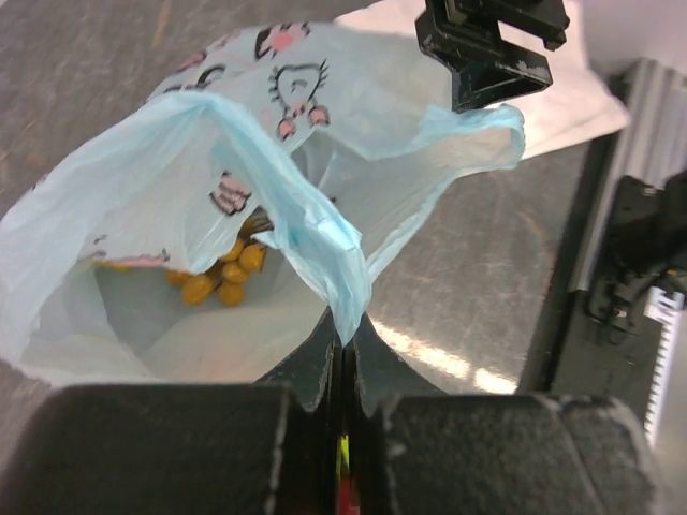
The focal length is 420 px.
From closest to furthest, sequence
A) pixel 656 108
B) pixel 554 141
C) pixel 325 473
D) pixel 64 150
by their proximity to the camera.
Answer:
pixel 325 473
pixel 64 150
pixel 554 141
pixel 656 108

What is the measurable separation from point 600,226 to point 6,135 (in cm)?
67.6

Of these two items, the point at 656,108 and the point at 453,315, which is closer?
the point at 453,315

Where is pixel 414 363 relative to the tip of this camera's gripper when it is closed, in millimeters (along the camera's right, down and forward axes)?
(70, 91, 291)

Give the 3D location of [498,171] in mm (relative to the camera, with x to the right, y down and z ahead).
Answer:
(184, -108, 518)

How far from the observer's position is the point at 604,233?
20.07 inches

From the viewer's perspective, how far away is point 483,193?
506 millimetres

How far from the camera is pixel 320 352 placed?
0.097m

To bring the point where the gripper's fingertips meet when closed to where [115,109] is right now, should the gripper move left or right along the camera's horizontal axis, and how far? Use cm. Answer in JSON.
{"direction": "left", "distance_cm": 25.7}

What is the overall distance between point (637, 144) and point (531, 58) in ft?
1.357

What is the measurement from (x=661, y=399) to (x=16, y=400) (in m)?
0.660

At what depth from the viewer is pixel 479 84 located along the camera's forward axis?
275 mm

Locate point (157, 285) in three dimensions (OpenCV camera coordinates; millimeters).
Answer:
(-190, 27, 414)

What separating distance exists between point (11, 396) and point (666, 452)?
663mm

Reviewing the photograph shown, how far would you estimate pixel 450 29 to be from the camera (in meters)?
0.222

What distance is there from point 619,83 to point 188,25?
1.979 feet

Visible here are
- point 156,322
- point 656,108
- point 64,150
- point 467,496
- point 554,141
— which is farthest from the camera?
point 656,108

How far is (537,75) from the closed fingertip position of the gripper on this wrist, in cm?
20.9

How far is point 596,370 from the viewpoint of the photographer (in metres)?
0.465

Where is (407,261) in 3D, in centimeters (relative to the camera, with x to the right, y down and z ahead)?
(6.4, 0.3, 46.8)

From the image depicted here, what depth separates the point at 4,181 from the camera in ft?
1.386

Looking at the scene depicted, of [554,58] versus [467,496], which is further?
[554,58]

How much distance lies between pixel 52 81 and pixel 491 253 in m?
0.527

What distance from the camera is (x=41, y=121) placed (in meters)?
0.444

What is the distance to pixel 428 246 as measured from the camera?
0.477 meters

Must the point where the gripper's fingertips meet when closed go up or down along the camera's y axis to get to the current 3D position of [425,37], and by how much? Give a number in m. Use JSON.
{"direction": "up", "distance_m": 0.140}
